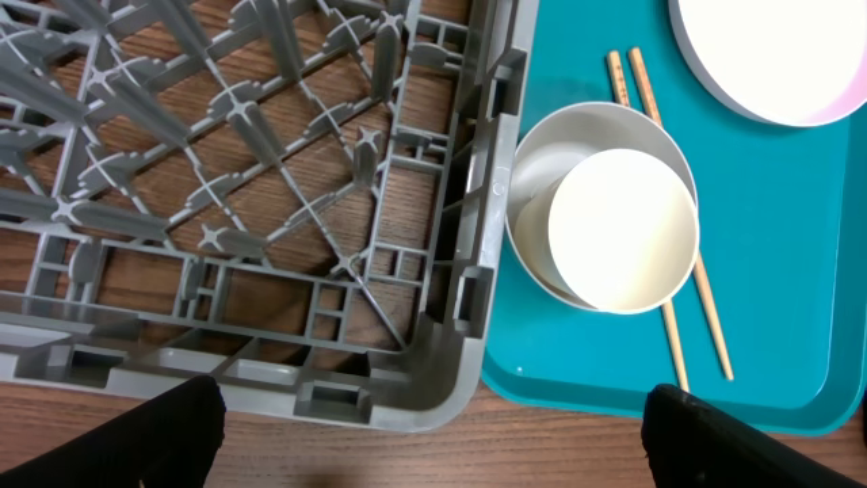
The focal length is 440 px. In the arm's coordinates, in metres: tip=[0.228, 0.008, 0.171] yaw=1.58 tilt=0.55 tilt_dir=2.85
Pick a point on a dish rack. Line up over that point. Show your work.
Dish rack: pixel (76, 344)
Spot straight below the gripper: (381, 321)
Offset right in the picture ≈ -0.125 m
Offset up in the picture ≈ -0.002 m
Picture right, in the arm's axes = (cos(yaw), sin(yaw)) = (cos(1.58), sin(1.58)) = (-0.009, 1.000)
Picture up, in the arm's axes = (-sin(yaw), cos(yaw)) = (-1.000, -0.009)
Move = offset right × picture right + offset up × picture up = -0.125 × (-0.009, 1.000) + (-0.002) × (-1.000, -0.009) = (0.003, -0.125) m
Target = tip + move = (0.228, 0.008) + (0.003, -0.125) = (0.231, -0.117) m
Distance to move = √(0.003² + (-0.125)²) = 0.125 m
Already lined up (within 0.02 m)? 0.125 ≥ 0.02, so no
